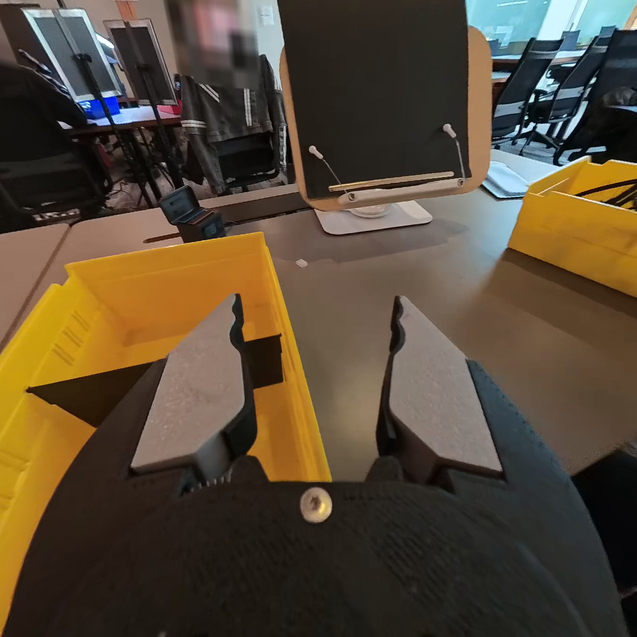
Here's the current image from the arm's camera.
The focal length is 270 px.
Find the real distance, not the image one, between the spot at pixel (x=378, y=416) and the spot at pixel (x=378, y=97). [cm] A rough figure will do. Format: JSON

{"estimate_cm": 45}

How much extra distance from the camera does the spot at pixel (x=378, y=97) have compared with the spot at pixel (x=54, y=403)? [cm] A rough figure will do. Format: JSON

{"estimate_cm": 18}

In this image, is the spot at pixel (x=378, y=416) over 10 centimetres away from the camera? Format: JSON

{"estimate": true}

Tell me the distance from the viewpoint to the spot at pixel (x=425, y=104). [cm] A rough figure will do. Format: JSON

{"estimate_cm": 42}

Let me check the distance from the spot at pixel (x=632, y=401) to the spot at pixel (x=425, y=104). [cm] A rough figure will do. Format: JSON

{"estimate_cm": 47}

